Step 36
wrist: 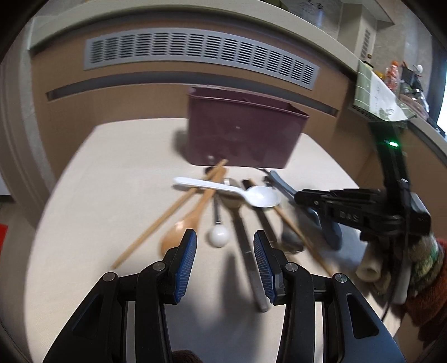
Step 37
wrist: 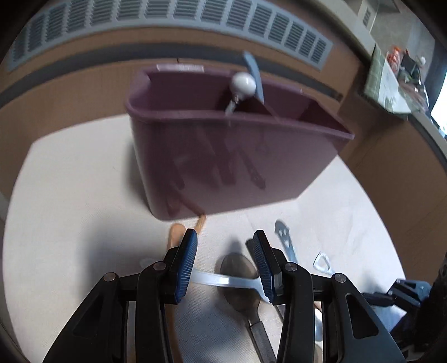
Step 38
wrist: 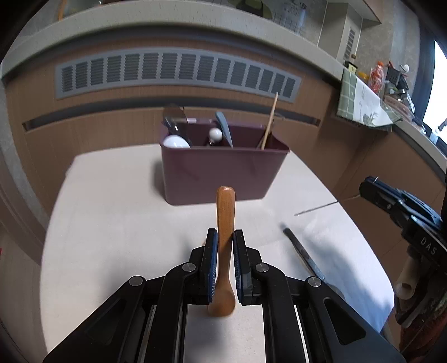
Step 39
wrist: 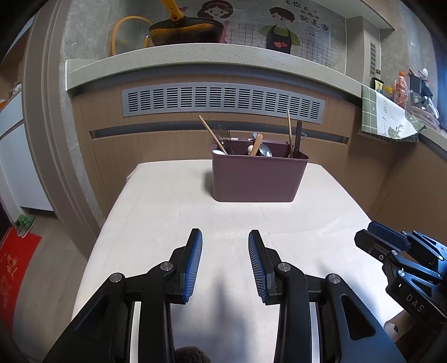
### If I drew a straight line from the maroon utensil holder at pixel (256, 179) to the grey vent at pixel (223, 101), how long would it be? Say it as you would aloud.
twenty-four centimetres

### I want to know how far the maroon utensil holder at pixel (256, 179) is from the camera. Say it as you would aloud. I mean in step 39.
thirty-two centimetres

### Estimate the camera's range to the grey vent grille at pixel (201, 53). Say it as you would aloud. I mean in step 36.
twenty-eight centimetres

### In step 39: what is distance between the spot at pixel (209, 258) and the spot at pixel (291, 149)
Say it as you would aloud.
twenty-eight centimetres

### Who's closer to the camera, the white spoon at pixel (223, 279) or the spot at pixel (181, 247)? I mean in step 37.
the spot at pixel (181, 247)

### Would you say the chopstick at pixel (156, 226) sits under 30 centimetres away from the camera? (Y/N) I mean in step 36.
Y

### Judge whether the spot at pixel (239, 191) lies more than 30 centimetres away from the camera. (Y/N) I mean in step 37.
N

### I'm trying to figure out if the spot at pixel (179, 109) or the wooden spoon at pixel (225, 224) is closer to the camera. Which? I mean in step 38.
the wooden spoon at pixel (225, 224)

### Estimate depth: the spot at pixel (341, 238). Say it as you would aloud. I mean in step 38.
twenty-seven centimetres

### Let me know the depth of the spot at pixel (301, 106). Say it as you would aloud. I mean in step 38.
forty-two centimetres

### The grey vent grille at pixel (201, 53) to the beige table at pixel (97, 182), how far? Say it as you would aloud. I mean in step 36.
thirty-two centimetres

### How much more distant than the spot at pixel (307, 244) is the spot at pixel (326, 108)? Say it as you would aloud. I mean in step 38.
twenty centimetres

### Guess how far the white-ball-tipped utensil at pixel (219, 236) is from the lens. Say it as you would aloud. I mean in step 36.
sixteen centimetres

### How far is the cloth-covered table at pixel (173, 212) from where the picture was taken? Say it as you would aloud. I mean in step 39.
thirty-two centimetres

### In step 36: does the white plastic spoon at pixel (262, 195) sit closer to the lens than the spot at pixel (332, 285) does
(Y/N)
N

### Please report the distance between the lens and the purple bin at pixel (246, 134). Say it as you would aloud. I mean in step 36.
twenty-three centimetres

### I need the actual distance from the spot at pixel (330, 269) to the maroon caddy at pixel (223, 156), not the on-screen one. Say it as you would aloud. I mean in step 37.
seventeen centimetres

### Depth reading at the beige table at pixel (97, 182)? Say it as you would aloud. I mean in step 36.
nineteen centimetres

